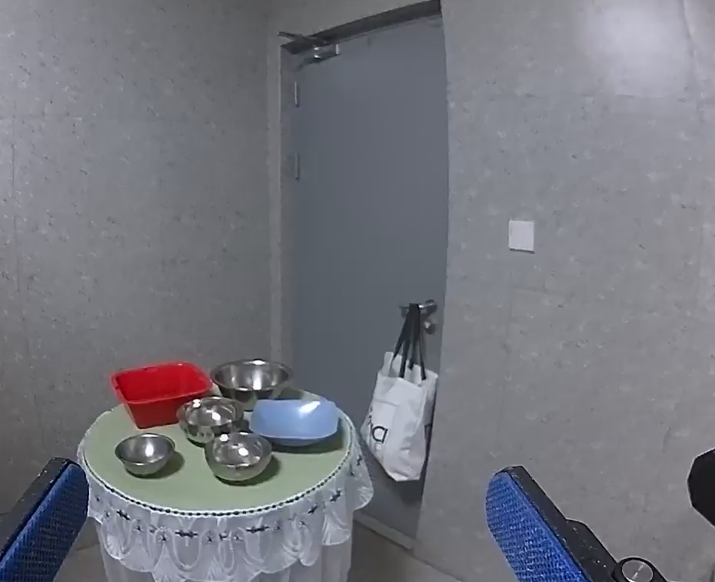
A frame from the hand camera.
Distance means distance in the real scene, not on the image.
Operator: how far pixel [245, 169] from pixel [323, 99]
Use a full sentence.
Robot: The direct distance between pixel [245, 169] and pixel [323, 99] works out to 0.54 m.
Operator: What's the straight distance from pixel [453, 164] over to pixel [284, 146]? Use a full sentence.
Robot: The vector from pixel [453, 164] to pixel [284, 146] has a length of 0.89 m.
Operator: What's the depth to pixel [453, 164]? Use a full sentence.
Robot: Pixel [453, 164] is at a depth of 1.77 m.
